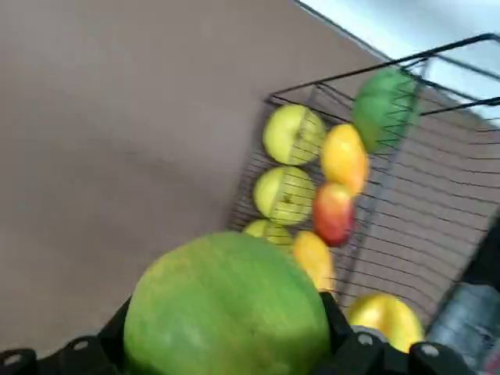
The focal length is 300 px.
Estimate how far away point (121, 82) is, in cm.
58.9
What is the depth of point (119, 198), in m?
0.61
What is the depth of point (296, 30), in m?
0.60
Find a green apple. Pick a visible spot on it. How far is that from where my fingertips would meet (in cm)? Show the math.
Where the fingertips would meet: at (234, 294), depth ≈ 15.6 cm
Green apple: at (294, 132), depth ≈ 52.8 cm
Ahead = object depth - fingertip depth = 52.8 - 15.6 = 37.2 cm
Right of the fingertips ≈ 8.4 cm
Down from the fingertips ≈ -15.3 cm
Distance = sqrt(ahead^2 + right^2 + down^2) = sqrt(37.2^2 + 8.4^2 + (-15.3)^2) = 41.1 cm
